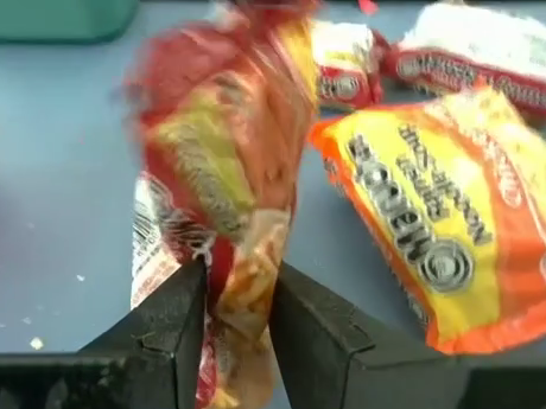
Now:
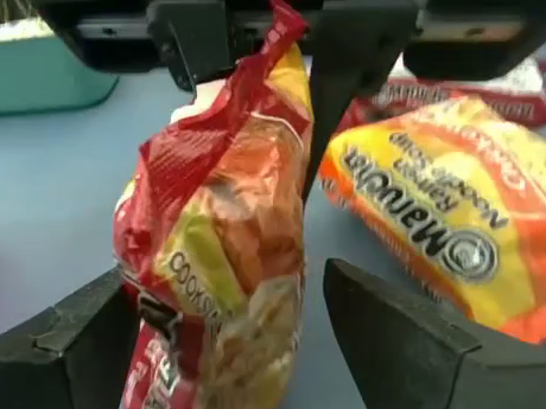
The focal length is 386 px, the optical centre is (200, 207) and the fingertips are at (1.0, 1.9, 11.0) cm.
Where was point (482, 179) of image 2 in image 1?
[479, 189]
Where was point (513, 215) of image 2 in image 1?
[499, 231]
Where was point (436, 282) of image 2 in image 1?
[410, 287]
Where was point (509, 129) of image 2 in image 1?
[523, 136]
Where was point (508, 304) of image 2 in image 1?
[473, 315]
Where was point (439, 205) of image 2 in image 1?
[430, 210]
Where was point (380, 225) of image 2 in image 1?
[371, 221]
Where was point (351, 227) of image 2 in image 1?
[346, 215]
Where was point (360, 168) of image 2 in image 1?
[362, 158]
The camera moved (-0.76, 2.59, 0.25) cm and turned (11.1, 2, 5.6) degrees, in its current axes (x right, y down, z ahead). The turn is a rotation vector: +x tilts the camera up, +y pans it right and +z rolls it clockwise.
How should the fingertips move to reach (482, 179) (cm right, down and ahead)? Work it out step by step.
In image 1: (479, 189)
Lens distortion: small
Without the rotation = (479, 189) rotated by (-11.1, -2, -5.6) degrees = (460, 237)
Shift in y = 237 − 179 = 58 px
Pixels from centre = 237 − 207 = 30 px
Depth = (focal length × move down − pixels from centre × move ahead) / shift = (386 × 2.59 − 30 × 0.25) / 58 = (999.74 − 7.5) / 58 = 992.24 / 58 = 17.1 cm
Right of the camera ≈ 12.7 cm
Down from the camera ≈ -1.3 cm
Offset = (right, down, depth) − fingertips = (12.7, -1.3, 17.1) − (1.0, 1.9, 11.0) = (11.7, -3.2, 6.1) cm
If I closed now, would that point be between the fingertips? no
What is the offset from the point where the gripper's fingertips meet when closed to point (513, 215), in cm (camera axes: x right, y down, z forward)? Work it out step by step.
In image 1: (499, 231)
Lens distortion: small
Without the rotation = (499, 231) rotated by (-11.1, -2, -5.6) degrees = (489, 277)
Shift in y = 277 − 215 = 62 px
Pixels from centre = 277 − 207 = 70 px
Depth = (focal length × move down − pixels from centre × move ahead) / shift = (386 × 2.59 − 70 × 0.25) / 62 = (999.74 − 17.5) / 62 = 982.24 / 62 = 15.8 cm
Right of the camera ≈ 13.0 cm
Down from the camera ≈ 0.3 cm
Offset = (right, down, depth) − fingertips = (13.0, 0.3, 15.8) − (1.0, 1.9, 11.0) = (12.0, -1.6, 4.8) cm
If I closed now, would that point be between the fingertips? no
